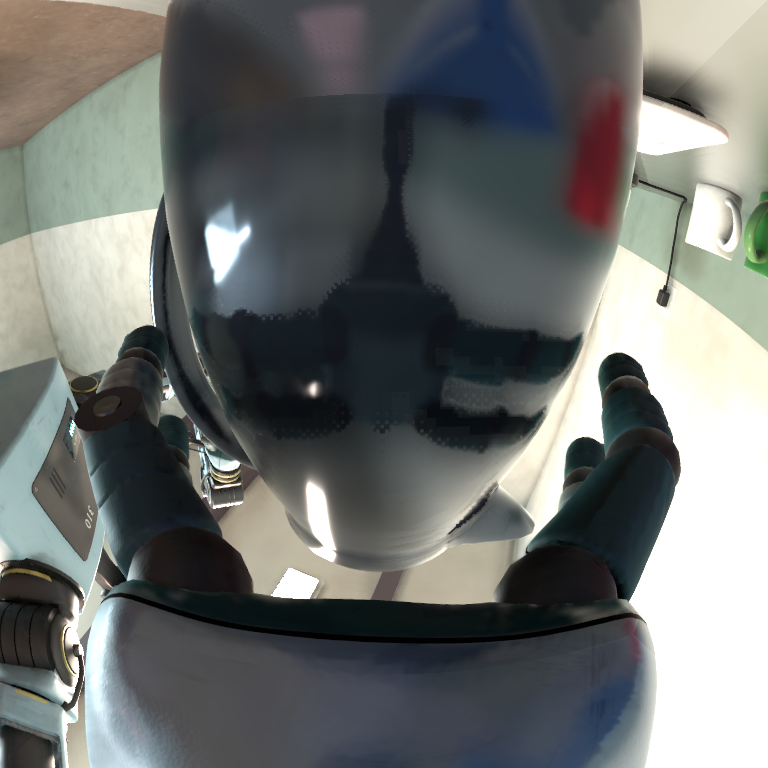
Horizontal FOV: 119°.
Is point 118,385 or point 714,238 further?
point 714,238

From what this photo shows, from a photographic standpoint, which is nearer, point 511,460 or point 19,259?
point 511,460

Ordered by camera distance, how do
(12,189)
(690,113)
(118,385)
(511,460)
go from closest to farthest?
(118,385) → (511,460) → (690,113) → (12,189)

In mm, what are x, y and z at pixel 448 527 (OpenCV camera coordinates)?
(22, 48, 116)

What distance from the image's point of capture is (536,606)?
0.04 m

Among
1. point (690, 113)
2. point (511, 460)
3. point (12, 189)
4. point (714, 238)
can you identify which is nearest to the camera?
point (511, 460)

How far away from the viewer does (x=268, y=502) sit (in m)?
2.29

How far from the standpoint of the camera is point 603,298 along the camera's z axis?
4.451ft

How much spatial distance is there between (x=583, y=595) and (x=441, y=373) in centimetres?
4.2

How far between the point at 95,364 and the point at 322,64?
4.42 m

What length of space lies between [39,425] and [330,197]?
1.543 ft

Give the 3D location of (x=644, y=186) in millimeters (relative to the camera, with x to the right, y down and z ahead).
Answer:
(599, -454, 617)

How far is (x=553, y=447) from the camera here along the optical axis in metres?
1.79

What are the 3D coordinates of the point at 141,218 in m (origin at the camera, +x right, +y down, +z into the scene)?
(-1.683, -1.149, 2.004)

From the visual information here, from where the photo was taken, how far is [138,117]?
1.61 meters

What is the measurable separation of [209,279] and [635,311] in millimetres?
1247

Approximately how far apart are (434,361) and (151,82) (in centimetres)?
279.9

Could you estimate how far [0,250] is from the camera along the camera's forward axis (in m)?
2.32

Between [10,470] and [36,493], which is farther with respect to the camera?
[36,493]

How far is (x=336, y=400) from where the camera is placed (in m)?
0.07

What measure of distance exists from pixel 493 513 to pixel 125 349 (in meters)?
0.15

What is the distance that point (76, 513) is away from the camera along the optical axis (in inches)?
13.32

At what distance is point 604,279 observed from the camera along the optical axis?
0.07m
